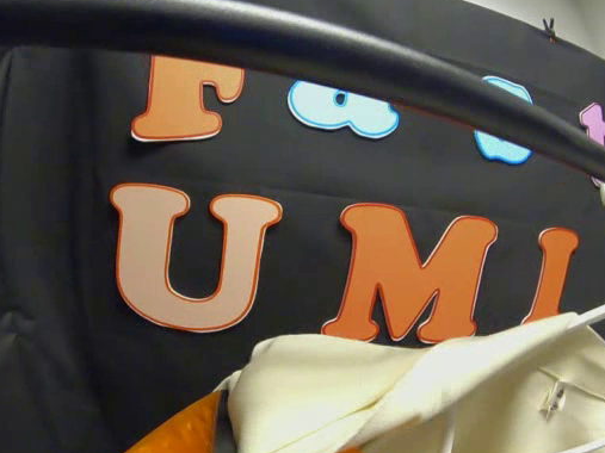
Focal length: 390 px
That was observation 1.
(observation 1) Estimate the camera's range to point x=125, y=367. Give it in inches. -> Looks like 27.1 in.
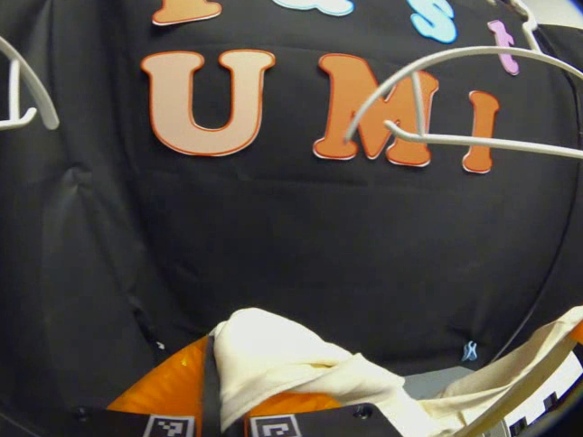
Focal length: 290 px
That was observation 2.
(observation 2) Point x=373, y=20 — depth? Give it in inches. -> That's 23.4 in.
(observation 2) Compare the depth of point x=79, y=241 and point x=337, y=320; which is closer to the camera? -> Looks like point x=79, y=241.
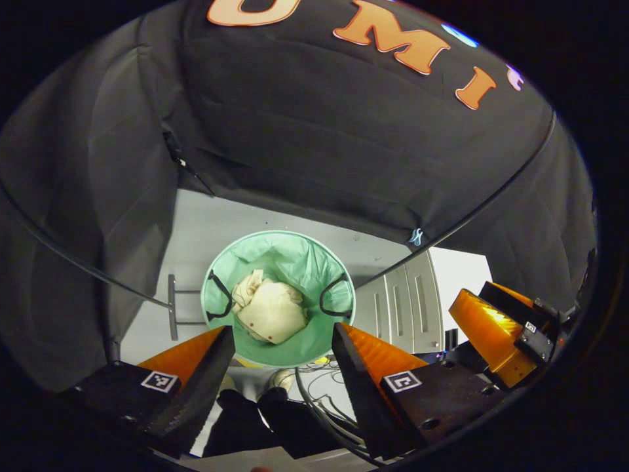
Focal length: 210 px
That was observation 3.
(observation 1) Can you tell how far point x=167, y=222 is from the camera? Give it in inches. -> Somewhere near 26.8 in.
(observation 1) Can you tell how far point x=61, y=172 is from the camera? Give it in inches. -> Point x=61, y=172 sits about 26.8 in away.
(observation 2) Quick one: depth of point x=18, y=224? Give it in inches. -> 17.3 in from the camera.
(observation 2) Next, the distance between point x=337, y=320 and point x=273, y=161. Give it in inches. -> Just about 24.6 in.
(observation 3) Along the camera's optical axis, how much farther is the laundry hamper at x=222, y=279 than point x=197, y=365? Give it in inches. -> 15.3 in behind.
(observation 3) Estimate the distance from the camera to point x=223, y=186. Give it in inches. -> It's 36.8 in away.
